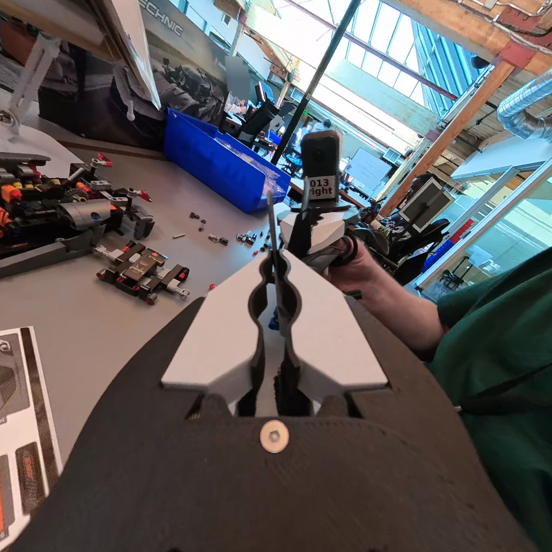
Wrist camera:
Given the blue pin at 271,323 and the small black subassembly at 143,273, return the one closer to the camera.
the blue pin
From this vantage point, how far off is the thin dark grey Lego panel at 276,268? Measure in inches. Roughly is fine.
approx. 5 inches
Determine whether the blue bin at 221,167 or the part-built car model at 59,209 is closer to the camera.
the part-built car model
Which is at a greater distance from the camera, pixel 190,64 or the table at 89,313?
pixel 190,64
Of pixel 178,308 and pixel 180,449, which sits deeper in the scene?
pixel 178,308
